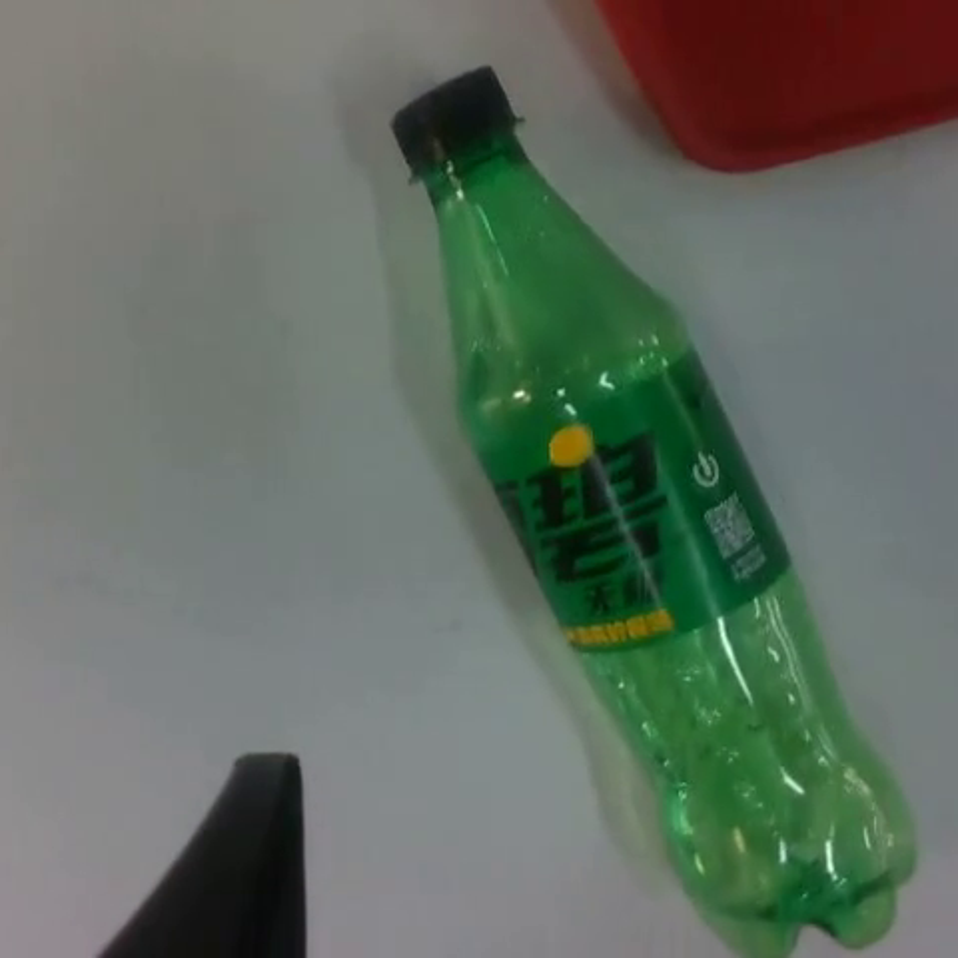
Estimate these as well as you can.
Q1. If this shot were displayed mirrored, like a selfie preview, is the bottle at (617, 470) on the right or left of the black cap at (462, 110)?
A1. left

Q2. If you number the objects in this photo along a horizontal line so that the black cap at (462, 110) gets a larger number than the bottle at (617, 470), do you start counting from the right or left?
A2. right

